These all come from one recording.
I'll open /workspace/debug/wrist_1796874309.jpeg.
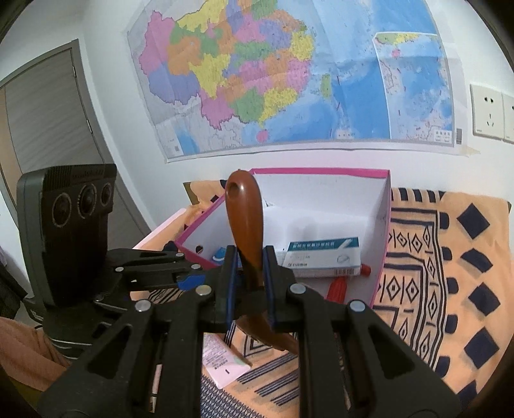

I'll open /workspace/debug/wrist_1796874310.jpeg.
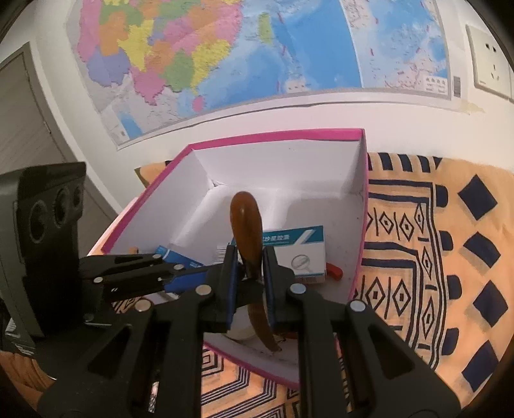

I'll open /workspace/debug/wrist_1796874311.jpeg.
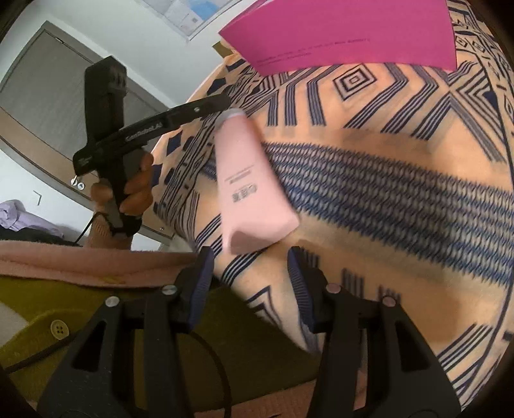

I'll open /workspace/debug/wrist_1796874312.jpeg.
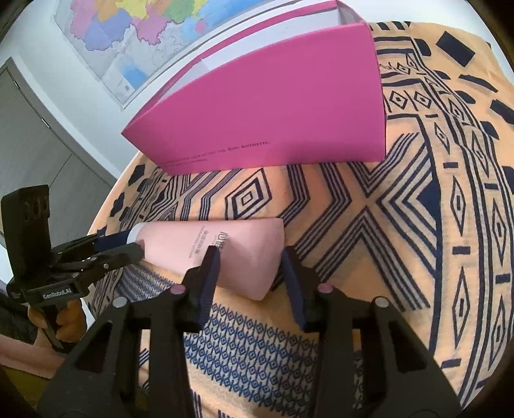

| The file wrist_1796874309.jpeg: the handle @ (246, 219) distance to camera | 4.3 inches. |
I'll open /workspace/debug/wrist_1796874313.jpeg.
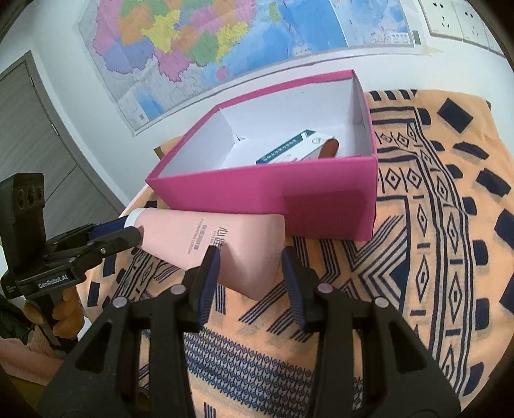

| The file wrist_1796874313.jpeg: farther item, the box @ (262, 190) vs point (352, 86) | Point (352, 86). |
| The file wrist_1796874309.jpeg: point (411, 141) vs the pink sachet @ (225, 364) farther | Point (411, 141). |
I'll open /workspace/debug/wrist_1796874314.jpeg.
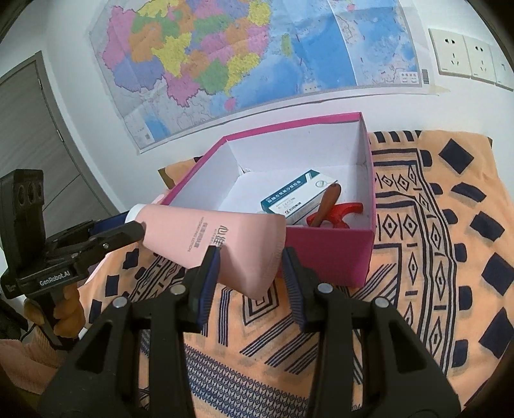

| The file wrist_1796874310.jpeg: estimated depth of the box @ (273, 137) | 10.0 inches. |
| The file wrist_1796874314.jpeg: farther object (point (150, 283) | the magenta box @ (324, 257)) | Point (150, 283). |
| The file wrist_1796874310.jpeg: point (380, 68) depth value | 6.1 inches. |
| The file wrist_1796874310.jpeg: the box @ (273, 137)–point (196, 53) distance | 7.6 inches. |
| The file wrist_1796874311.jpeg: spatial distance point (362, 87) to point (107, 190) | 11.0 inches. |
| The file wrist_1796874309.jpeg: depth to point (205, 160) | 24.1 inches. |
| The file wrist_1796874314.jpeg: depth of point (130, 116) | 23.1 inches. |
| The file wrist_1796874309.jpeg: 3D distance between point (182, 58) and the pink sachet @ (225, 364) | 26.4 inches. |
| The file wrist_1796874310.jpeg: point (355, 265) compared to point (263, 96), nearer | Point (355, 265). |
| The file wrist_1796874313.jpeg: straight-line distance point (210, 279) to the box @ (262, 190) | 4.0 inches. |
